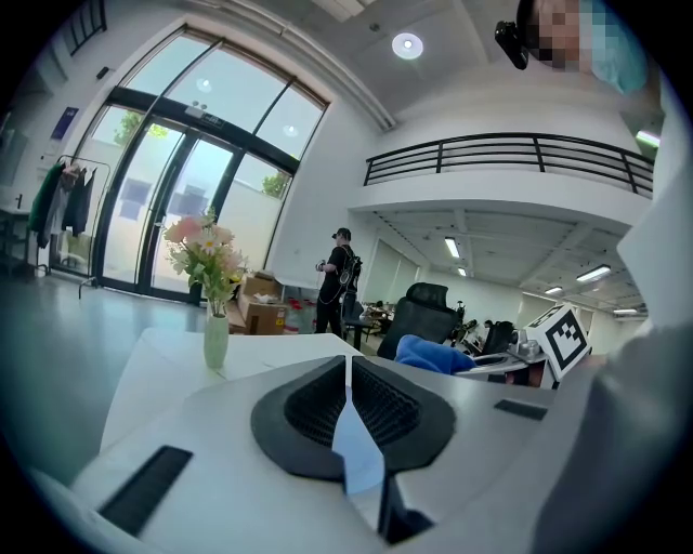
**Let me know the depth of pixel x=296, y=208. Tell me briefly.**
Maybe 8.1 ft.

**Please report the distance between the lens and pixel x=361, y=187. Tell me briefly.**
I'd estimate 9.9 ft.

**Camera-to-pixel x=402, y=271 range? Tell me briefly.**
The camera is 17.2 ft from pixel x=402, y=271.

**Work out how far pixel x=323, y=144 is from the camera's viewpoint. Tell me briefly.**
Maybe 8.4 ft.

**Estimate the distance between the camera and pixel x=323, y=237. Tell me briefly.**
Around 9.5 ft.

**Give me the depth of pixel x=288, y=176. Tell me briefly.**
Pixel x=288, y=176 sits about 8.4 ft away.

